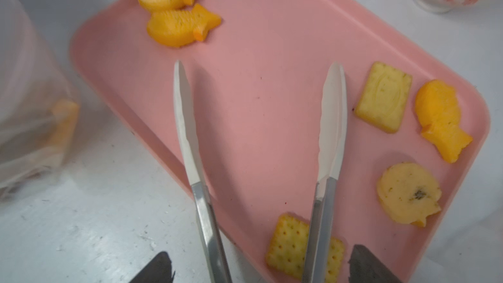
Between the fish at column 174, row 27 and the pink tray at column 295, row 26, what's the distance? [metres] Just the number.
0.115
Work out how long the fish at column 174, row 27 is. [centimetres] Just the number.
6.7
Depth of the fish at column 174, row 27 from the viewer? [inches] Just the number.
7.4
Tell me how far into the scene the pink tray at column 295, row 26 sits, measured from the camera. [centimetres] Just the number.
21.6
